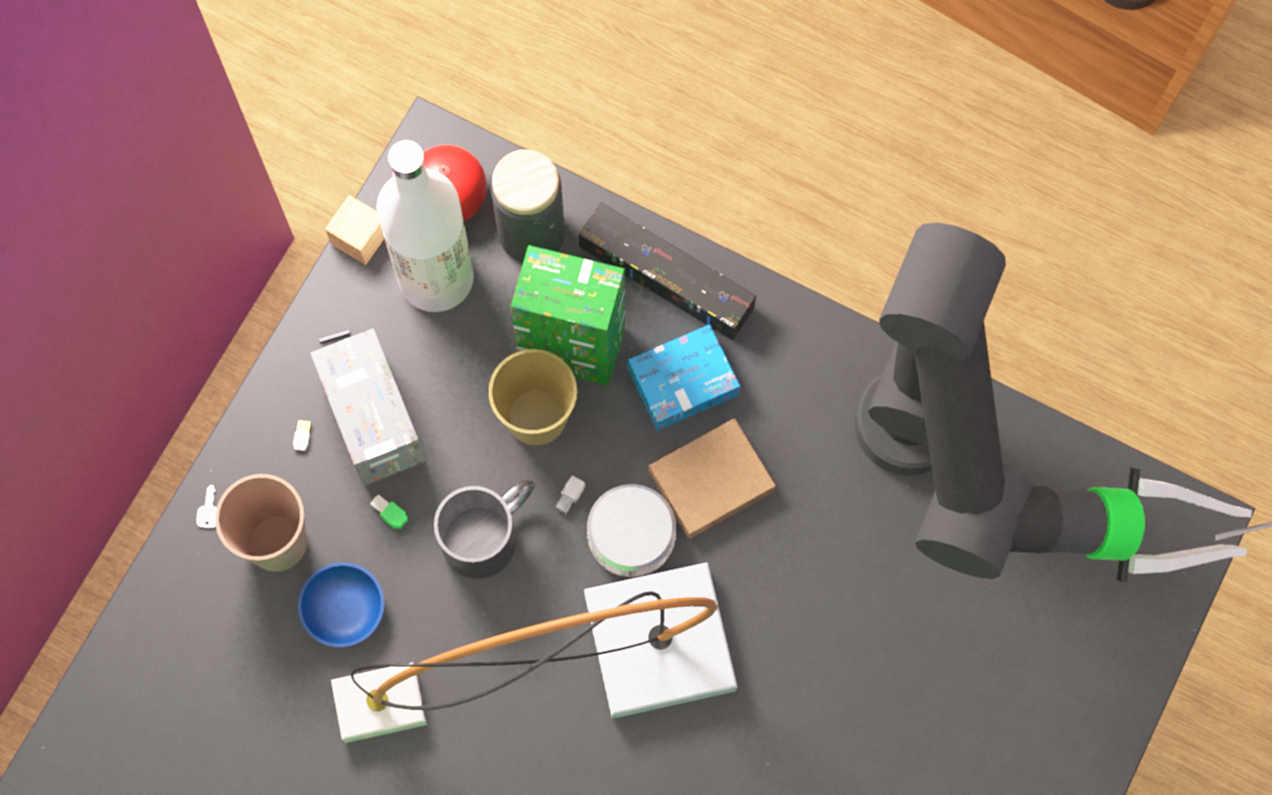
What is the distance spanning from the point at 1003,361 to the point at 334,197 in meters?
0.965

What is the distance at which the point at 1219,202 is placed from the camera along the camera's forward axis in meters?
2.998

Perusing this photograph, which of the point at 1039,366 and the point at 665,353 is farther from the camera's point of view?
the point at 1039,366

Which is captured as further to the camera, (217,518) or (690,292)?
(690,292)

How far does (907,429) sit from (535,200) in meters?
0.412

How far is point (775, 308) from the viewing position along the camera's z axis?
212.6 cm

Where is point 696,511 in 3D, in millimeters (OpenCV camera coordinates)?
(58, 110, 2042)

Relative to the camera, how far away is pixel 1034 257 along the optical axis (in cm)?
297.2

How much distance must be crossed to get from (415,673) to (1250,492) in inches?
57.13

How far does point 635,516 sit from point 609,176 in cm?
107.0

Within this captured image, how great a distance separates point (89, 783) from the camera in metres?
1.985

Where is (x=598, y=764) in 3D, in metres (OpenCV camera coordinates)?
(-0.035, 0.345, 1.992)

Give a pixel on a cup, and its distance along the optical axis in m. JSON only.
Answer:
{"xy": [533, 396], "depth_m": 2.094}

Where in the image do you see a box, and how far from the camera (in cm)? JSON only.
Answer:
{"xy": [667, 270], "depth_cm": 209.7}

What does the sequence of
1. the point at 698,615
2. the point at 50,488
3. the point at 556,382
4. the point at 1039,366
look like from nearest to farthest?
1. the point at 698,615
2. the point at 556,382
3. the point at 50,488
4. the point at 1039,366

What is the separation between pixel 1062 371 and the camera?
2924 millimetres

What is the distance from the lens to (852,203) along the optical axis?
2.996 metres

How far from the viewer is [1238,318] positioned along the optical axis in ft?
9.669

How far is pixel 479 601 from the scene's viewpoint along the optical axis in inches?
80.21
